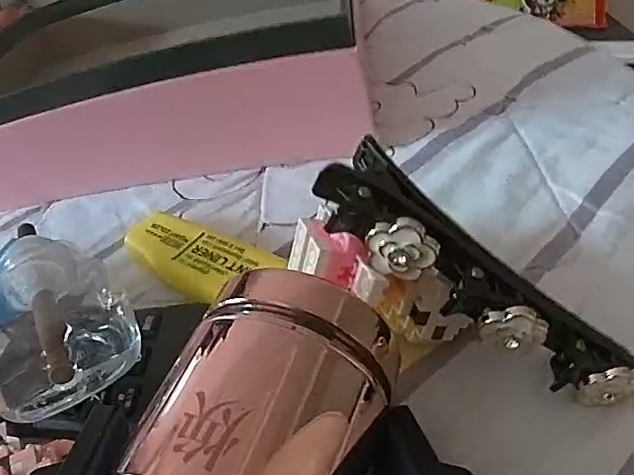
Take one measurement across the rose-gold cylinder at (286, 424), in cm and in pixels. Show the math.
Physical span ≈ 4.1 cm
Endpoints: (169, 374), (367, 460)
Span in pixels = √((367 − 169)² + (460 − 374)²) = 216 px
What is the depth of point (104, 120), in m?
0.220
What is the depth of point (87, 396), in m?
0.136
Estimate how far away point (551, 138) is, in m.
0.188
